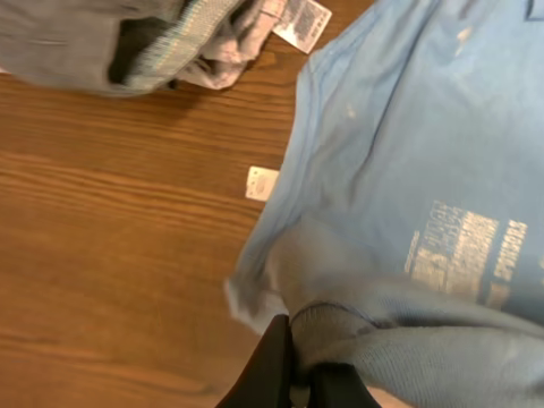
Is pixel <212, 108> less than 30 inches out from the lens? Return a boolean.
true
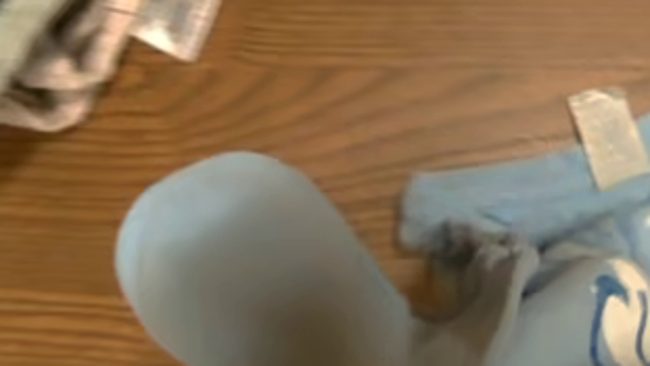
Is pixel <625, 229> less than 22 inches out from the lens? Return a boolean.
true
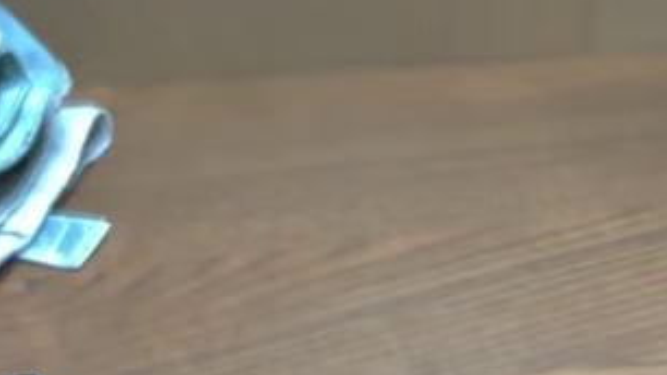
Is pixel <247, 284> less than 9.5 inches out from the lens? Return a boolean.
false
